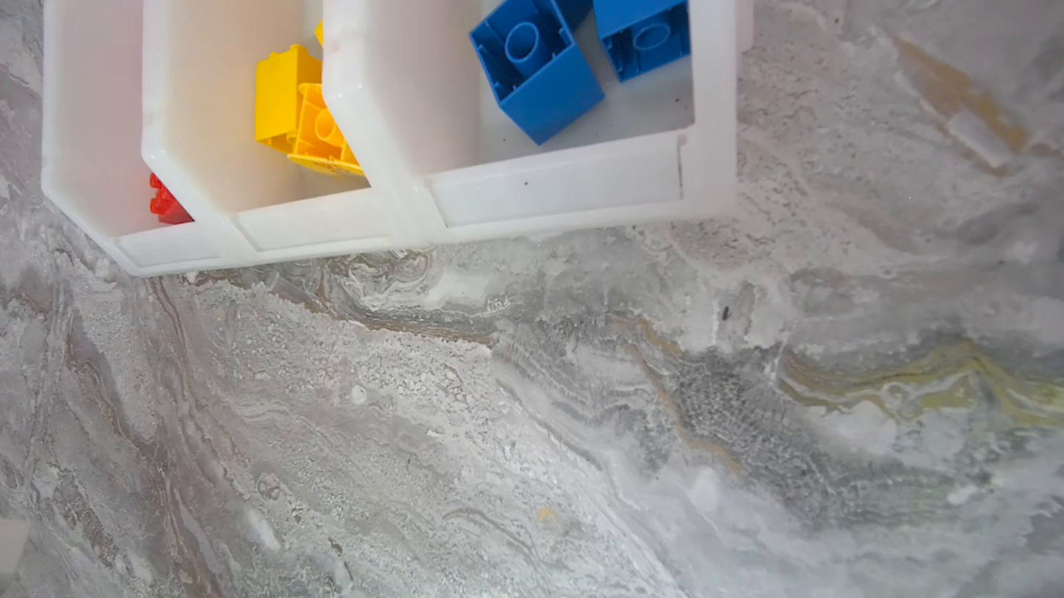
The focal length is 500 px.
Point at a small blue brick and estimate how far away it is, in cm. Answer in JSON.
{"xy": [543, 81], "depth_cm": 17.4}
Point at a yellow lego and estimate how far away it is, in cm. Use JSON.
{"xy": [288, 69], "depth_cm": 24.8}
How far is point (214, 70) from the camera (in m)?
0.241
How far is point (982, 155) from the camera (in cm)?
14.8
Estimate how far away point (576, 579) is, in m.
0.209
